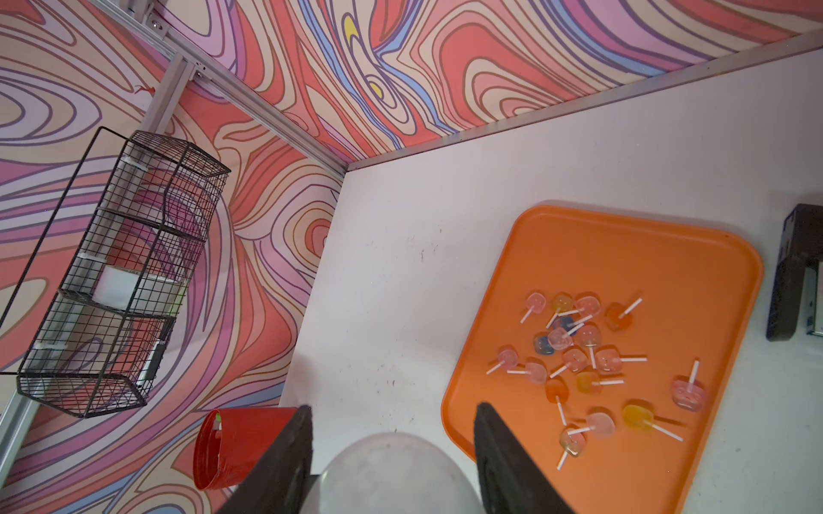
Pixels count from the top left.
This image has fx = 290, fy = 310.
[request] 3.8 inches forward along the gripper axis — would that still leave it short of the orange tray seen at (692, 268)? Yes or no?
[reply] Yes.
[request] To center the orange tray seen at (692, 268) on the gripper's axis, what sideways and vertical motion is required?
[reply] Right: 11.4 inches, down: 1.9 inches.
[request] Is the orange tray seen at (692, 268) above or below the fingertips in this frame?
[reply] Above.
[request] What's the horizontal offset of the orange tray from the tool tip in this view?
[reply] Right: 11.4 inches.
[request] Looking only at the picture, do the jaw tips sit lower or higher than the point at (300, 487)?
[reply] Higher.
